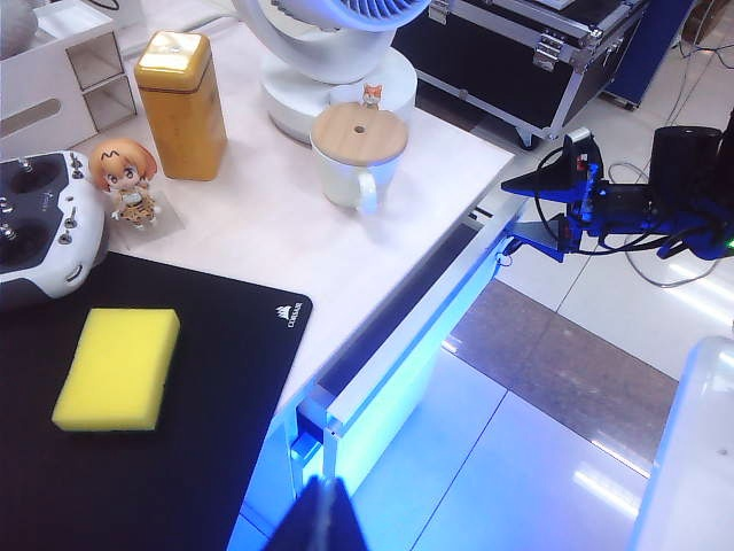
Question: Is the mat near (173,460) out past 0.2 m from the camera? Reply YES or NO.
Answer: YES

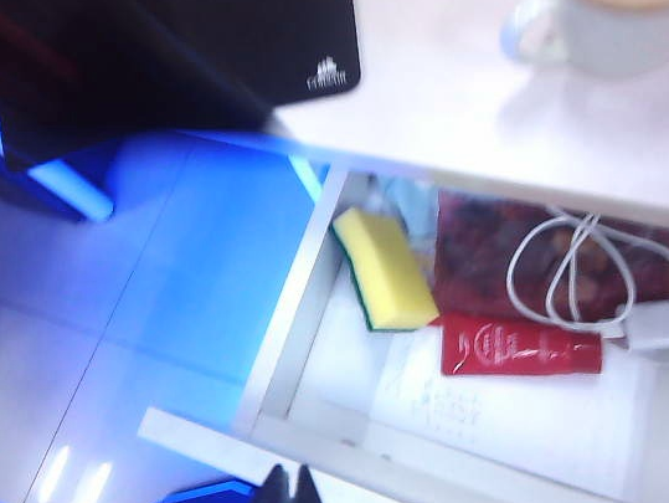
Question: Is the flat red plastic packet near (520,345) out past 1 m from the camera? Reply YES or NO.
Answer: NO

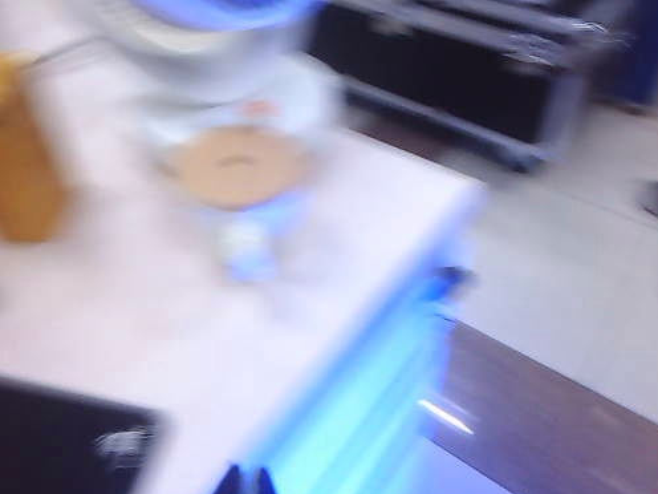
Question: Is the surface at (511,222) out past 4 m from the camera? Reply YES or NO.
Answer: NO

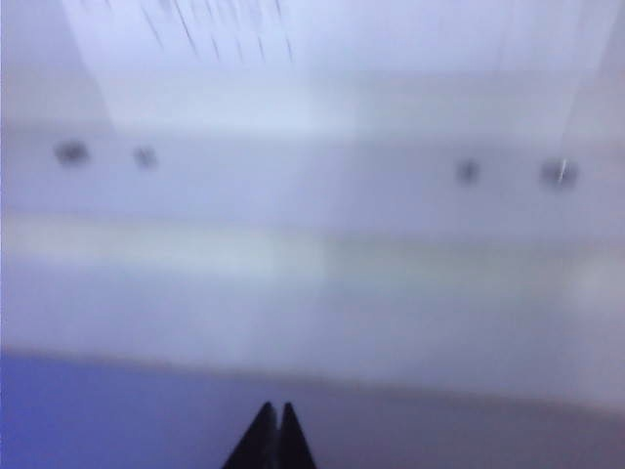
Question: Is the surface at (398,94) out past 0.4 m from the camera? Reply YES or NO.
Answer: NO

